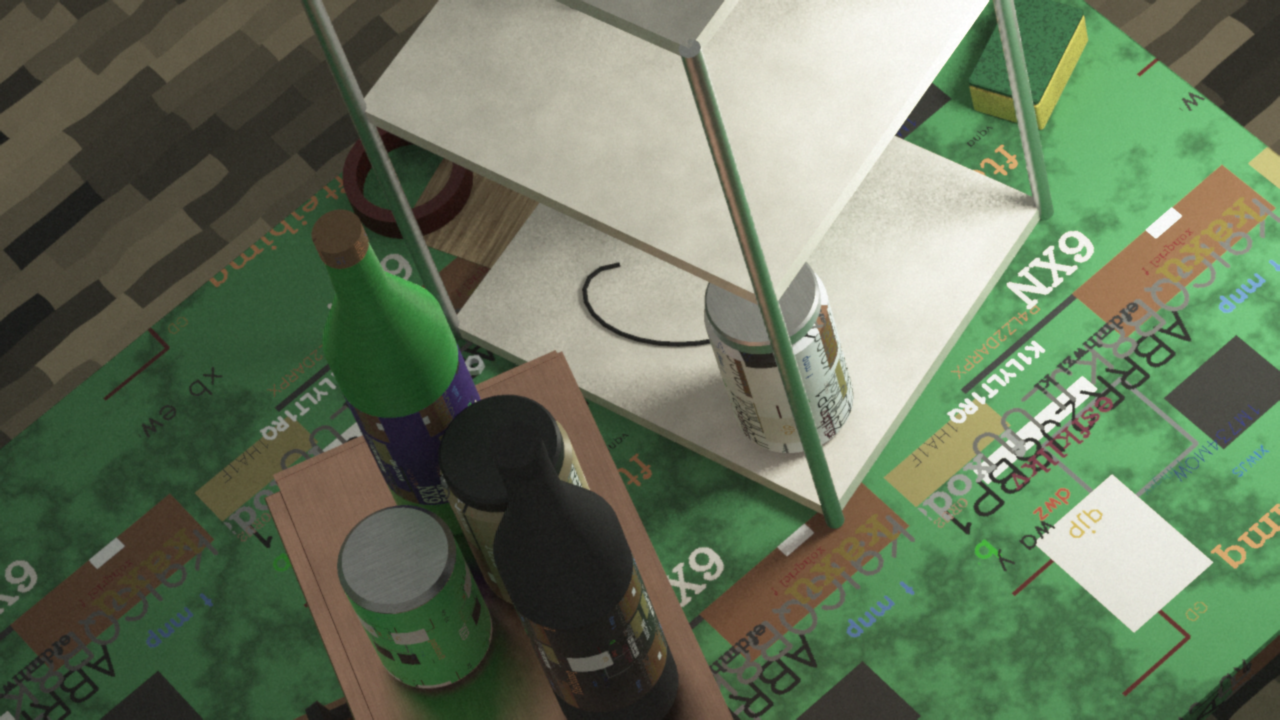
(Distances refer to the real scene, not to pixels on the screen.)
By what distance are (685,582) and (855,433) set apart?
0.16 m

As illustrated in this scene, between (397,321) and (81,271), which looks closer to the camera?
(397,321)

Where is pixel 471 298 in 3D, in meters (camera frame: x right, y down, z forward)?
(-0.126, -0.046, 3.194)

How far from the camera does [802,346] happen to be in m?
2.96

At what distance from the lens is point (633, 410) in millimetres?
3117

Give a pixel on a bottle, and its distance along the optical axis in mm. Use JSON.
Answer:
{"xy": [392, 363], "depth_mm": 2535}

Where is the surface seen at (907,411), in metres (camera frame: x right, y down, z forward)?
(0.194, 0.037, 3.087)

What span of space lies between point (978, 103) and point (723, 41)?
35.1cm

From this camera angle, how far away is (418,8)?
4.24m

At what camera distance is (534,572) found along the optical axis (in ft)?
8.00

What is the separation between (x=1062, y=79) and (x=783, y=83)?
383 mm

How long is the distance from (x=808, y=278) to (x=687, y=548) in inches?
9.19

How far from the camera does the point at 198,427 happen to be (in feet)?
10.50

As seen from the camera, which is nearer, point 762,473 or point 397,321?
point 397,321

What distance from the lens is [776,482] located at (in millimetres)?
3064

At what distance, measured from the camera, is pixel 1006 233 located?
313.5 centimetres

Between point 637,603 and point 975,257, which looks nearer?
point 637,603

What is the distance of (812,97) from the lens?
2875 millimetres
